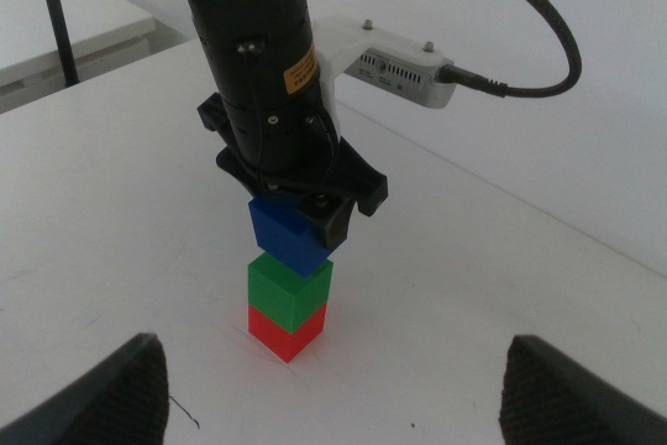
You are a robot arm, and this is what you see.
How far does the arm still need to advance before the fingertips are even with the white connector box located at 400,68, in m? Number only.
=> 0.244
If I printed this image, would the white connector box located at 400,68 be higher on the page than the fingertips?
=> yes
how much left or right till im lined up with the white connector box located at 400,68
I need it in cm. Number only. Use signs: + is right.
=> +4.8
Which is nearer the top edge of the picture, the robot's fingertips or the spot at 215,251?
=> the spot at 215,251
